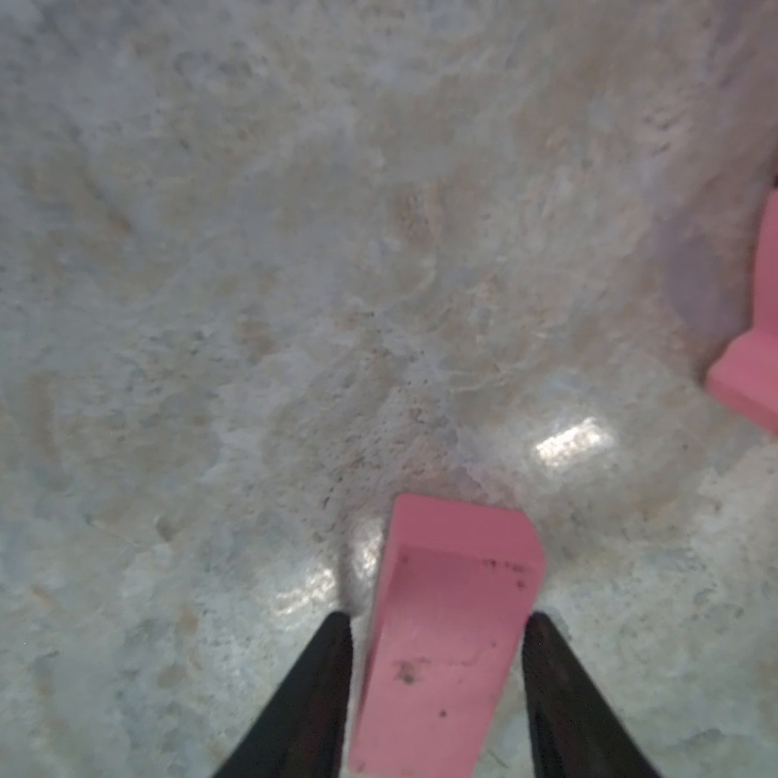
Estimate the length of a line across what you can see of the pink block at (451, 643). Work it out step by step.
Actual span ≈ 2.8 cm
Edge pixels: (371, 629), (514, 655)
Apparent span = √((514 − 371)² + (655 − 629)²) = 145 px
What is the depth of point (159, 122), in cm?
7.0
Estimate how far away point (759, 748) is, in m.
0.13
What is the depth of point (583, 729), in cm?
6.3
